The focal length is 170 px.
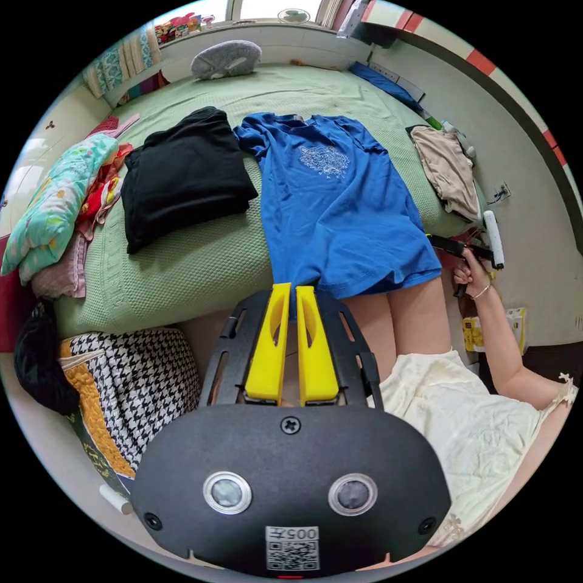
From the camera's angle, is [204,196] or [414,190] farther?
[414,190]

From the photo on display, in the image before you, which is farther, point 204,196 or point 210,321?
point 210,321

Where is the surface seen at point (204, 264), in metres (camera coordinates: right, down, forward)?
(-0.155, -0.049, 0.280)

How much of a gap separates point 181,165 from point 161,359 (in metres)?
0.485

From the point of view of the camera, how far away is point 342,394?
2.50 inches

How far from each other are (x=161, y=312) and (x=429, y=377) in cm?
52.1

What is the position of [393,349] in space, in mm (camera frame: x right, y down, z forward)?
(191, 109, 275)

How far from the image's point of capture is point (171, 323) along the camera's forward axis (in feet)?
1.020

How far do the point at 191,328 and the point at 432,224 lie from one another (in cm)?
93.3

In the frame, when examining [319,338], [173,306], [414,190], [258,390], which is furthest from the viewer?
[414,190]

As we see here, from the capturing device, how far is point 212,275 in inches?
11.32

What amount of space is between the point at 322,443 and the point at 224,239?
0.317m

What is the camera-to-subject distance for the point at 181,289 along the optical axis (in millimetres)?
276

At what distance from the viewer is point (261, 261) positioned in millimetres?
308

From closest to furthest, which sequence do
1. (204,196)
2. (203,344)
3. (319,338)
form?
(319,338) → (204,196) → (203,344)

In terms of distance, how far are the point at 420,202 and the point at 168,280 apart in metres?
0.627

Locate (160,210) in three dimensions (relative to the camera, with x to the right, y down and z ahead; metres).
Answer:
(-0.219, -0.135, 0.217)

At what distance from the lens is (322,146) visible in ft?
0.977

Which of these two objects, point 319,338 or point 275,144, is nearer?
point 319,338

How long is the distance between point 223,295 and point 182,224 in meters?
0.151

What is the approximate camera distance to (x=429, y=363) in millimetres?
243

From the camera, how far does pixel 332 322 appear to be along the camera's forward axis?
92mm

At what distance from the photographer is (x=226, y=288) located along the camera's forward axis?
30.5 cm
